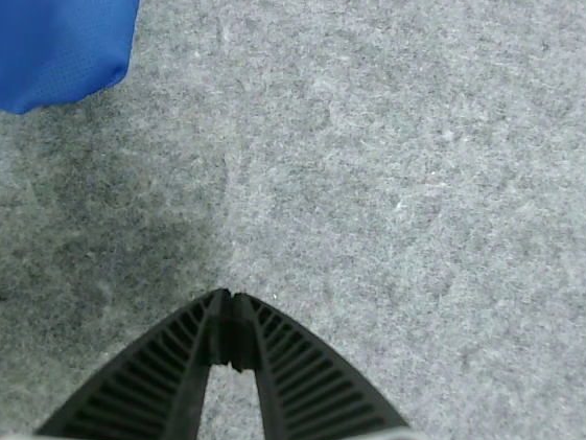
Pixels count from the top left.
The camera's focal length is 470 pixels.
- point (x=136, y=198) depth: 0.18 metres
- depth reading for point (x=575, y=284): 0.19 metres
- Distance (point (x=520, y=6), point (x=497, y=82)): 0.04 metres
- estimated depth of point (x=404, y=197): 0.19 metres
